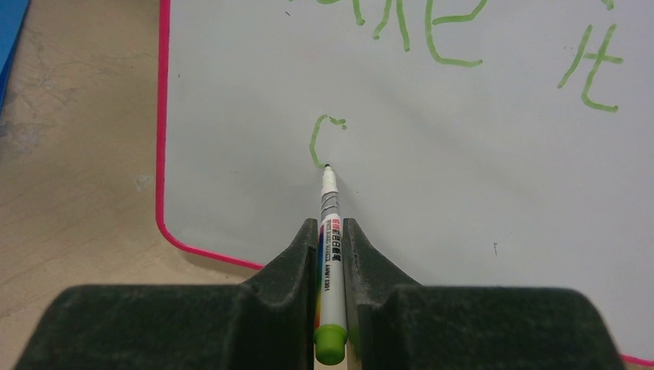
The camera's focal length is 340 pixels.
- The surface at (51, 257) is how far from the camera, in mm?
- The camera is 264 millimeters from the surface at (51, 257).
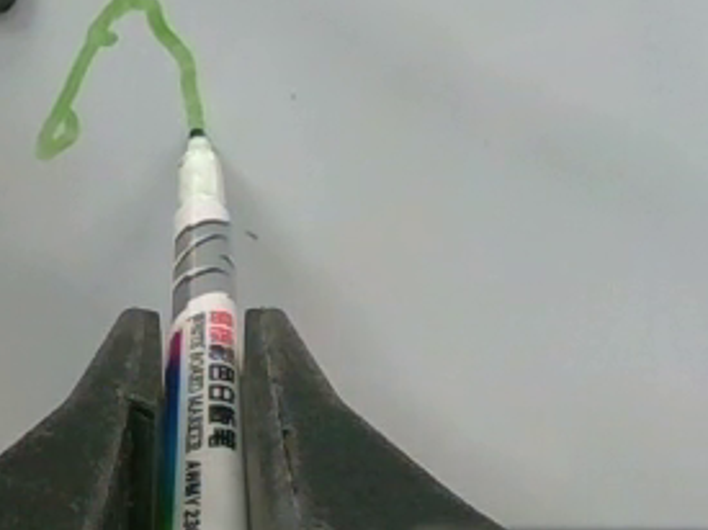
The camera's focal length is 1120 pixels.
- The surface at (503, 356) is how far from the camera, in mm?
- The camera is 242 millimeters from the surface at (503, 356).
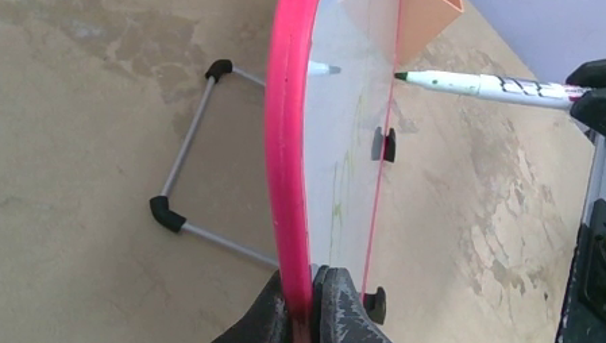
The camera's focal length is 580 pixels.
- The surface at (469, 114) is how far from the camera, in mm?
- The camera is 660 millimeters from the surface at (469, 114).
